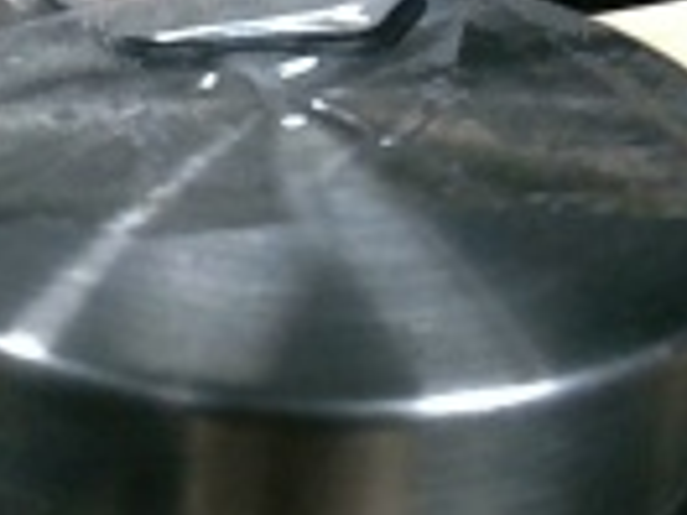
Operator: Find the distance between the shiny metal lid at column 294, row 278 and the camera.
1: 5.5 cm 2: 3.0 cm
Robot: 1
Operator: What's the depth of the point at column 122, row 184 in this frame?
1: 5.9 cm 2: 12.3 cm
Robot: 1
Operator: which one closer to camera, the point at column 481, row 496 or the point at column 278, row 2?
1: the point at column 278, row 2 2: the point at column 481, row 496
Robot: 2
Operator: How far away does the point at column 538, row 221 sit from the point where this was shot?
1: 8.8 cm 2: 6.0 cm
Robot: 2
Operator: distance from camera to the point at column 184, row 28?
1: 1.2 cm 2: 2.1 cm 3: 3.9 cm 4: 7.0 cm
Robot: 4
